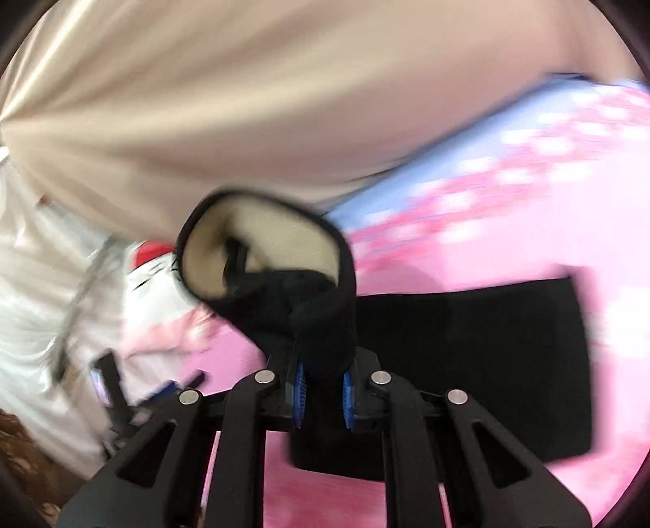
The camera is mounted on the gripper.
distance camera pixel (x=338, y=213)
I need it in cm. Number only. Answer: 53.6
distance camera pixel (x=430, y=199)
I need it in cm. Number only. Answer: 38.2
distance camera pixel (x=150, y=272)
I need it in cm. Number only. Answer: 61.3
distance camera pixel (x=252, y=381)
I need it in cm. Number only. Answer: 7.7
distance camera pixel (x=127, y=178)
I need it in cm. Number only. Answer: 39.9
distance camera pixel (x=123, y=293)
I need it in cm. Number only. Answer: 63.0
